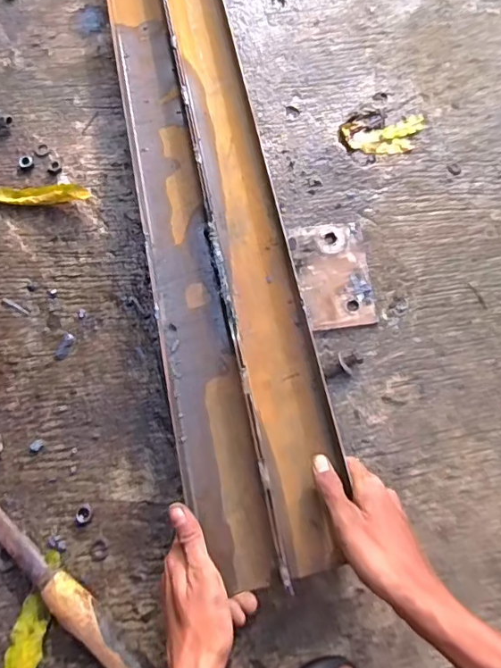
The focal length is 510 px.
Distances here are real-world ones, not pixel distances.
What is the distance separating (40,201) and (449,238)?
521 millimetres

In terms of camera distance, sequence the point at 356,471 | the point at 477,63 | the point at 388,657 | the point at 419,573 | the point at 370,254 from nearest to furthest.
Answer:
the point at 419,573 < the point at 356,471 < the point at 388,657 < the point at 370,254 < the point at 477,63

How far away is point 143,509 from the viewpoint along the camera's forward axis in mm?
582

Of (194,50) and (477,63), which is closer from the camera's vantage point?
(194,50)

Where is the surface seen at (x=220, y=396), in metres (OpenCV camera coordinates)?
(-0.033, 0.055, 0.551)

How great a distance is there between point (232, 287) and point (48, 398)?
0.783 ft

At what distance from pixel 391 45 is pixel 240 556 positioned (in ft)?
2.186

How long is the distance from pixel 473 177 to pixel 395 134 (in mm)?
124

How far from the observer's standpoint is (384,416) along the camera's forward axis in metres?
0.616

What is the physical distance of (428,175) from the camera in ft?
2.192

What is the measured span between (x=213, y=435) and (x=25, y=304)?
0.267 m

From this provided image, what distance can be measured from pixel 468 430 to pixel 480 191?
0.306m

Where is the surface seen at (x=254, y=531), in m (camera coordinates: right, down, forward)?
(0.000, 0.171, 0.531)

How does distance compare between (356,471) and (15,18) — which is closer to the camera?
(356,471)

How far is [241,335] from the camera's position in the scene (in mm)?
563

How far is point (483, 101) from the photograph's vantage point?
0.703m

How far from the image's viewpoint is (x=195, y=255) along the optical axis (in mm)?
567

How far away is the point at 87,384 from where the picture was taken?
0.588m

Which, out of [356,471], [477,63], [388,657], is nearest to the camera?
[356,471]

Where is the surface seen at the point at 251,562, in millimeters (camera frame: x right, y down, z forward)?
(-3, 196, 531)

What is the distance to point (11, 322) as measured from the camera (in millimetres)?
592

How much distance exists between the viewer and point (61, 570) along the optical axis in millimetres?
560

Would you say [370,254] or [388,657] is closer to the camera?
[388,657]
